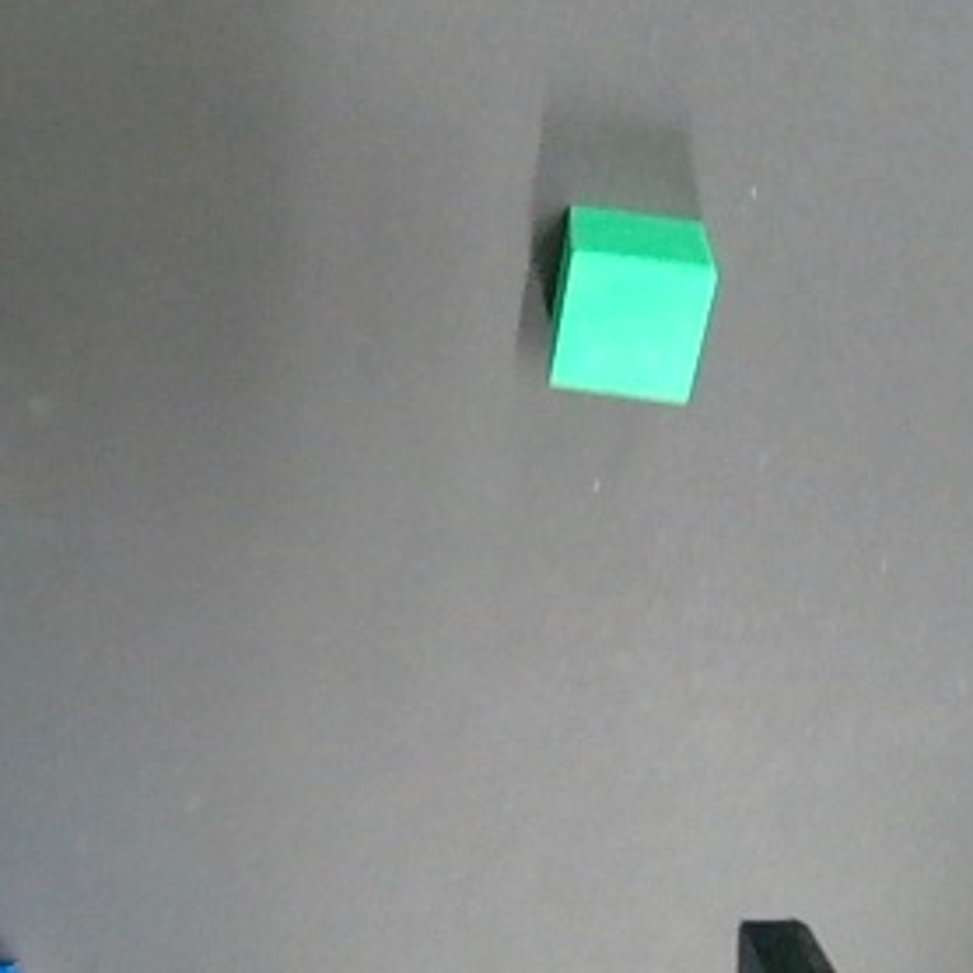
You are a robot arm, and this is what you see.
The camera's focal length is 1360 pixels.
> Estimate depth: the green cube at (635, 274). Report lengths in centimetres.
approximately 32.0 centimetres
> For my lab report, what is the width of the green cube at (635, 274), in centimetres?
approximately 3.6 centimetres
